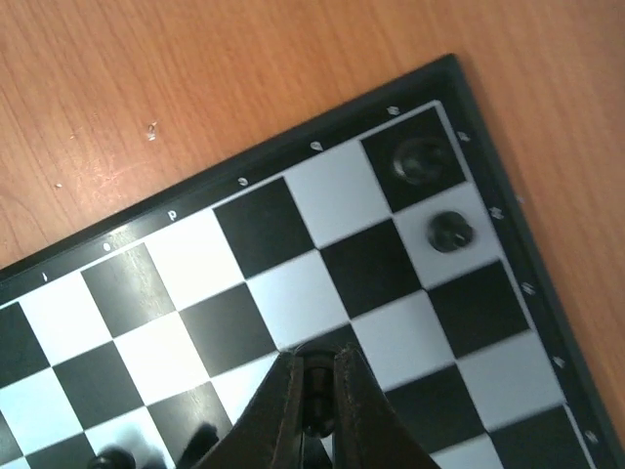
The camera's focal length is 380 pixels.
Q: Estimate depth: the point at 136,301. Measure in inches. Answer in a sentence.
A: From the viewpoint of this photo, the point at 136,301 is 6.2 inches away.
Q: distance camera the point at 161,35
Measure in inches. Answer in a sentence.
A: The distance from the camera to the point at 161,35 is 6.4 inches.
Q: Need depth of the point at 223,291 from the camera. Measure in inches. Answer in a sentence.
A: The camera sees the point at 223,291 at a depth of 6.1 inches.
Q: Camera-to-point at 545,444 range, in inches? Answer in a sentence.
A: Along the camera's viewing axis, the point at 545,444 is 5.9 inches out.
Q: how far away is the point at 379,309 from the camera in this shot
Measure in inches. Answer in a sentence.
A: The camera sees the point at 379,309 at a depth of 5.9 inches.
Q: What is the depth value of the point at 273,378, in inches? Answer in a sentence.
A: Along the camera's viewing axis, the point at 273,378 is 2.9 inches out.
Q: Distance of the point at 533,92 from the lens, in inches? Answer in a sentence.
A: The point at 533,92 sits 6.1 inches from the camera.
